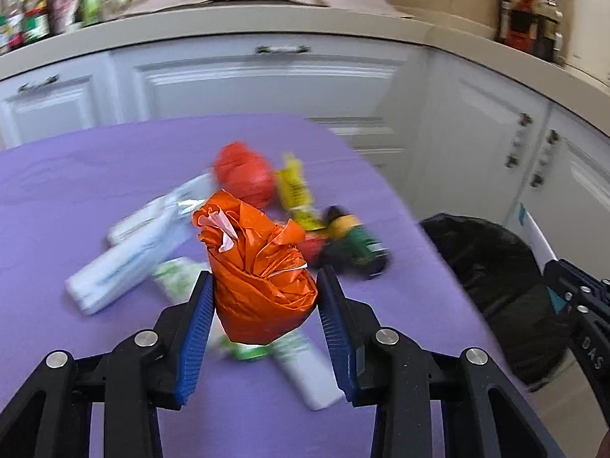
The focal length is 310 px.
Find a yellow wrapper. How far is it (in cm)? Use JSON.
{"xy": [296, 191], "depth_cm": 26.6}
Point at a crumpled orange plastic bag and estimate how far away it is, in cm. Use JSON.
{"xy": [258, 267], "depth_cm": 10.7}
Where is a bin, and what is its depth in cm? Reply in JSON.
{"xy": [488, 267], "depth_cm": 37.0}
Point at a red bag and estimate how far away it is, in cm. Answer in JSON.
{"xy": [243, 174], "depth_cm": 26.1}
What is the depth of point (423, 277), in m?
0.208
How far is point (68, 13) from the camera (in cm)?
61.5
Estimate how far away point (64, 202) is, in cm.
28.6
